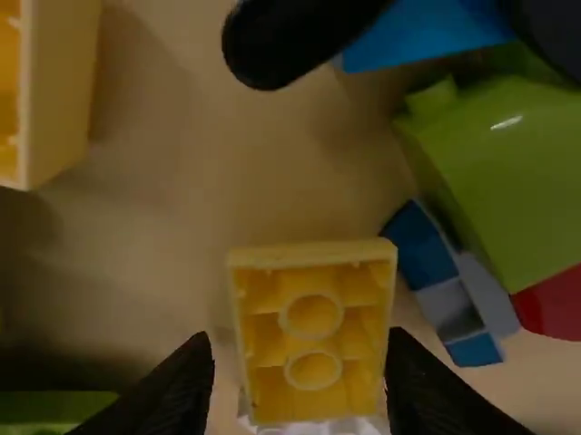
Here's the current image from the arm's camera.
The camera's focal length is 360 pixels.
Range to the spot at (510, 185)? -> The spot at (510, 185) sits 61mm from the camera.
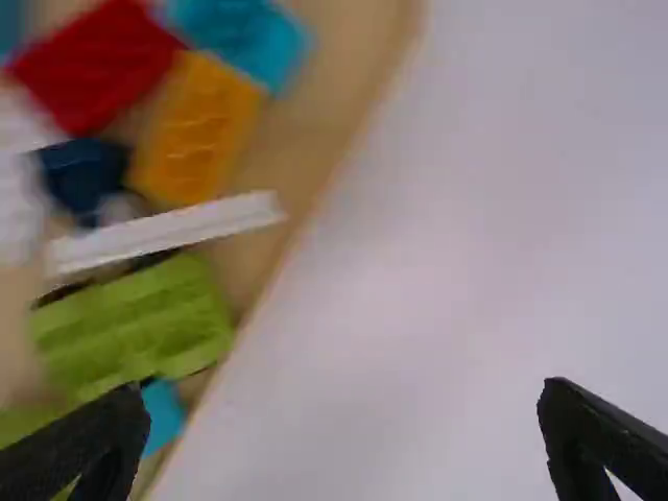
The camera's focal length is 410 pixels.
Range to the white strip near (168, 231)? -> The white strip near (168, 231) sits 174mm from the camera.
